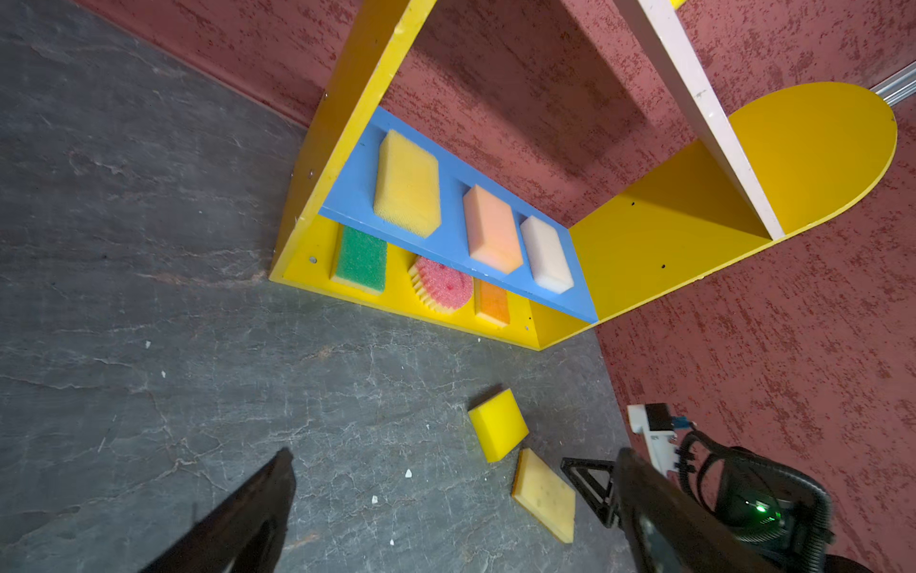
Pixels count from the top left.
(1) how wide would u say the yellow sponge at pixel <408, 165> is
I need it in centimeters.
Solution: Probably around 7.4 centimeters.
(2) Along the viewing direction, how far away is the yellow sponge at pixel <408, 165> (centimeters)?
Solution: Roughly 36.5 centimeters.
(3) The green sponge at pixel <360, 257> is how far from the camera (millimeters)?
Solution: Roughly 441 millimeters from the viewpoint.
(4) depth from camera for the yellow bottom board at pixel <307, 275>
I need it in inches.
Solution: That's 15.8 inches.
